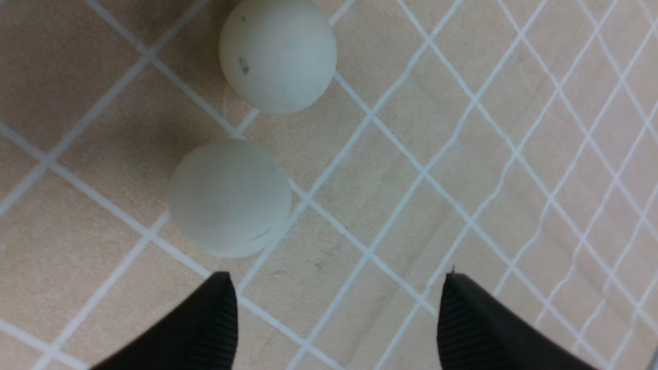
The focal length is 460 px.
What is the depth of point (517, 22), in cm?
23.6
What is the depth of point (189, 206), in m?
0.13
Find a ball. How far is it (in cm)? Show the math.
Location: (277, 41)
Edge pixels: (219, 56), (336, 56)
Apparent size = 336 − 219 = 117 px
Real size ≈ 3.7 cm
Depth = focal length × real size ÷ apparent size = 460 × 3.7 ÷ 117 = 14.5 cm
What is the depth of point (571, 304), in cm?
25.7
